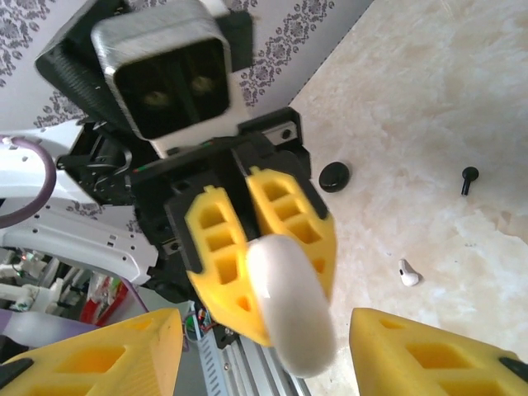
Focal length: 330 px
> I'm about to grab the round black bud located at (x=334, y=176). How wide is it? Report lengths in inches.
1.9
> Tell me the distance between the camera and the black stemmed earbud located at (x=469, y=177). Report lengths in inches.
13.6
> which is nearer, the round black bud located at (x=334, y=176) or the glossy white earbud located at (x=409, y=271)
glossy white earbud
